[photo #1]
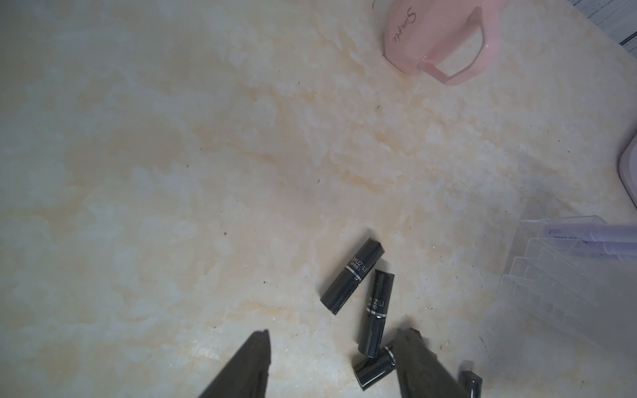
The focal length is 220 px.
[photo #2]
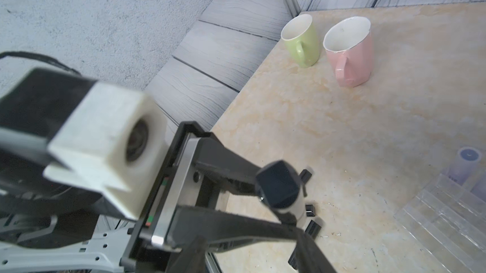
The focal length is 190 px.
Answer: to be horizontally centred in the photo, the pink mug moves left.
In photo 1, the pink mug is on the right.
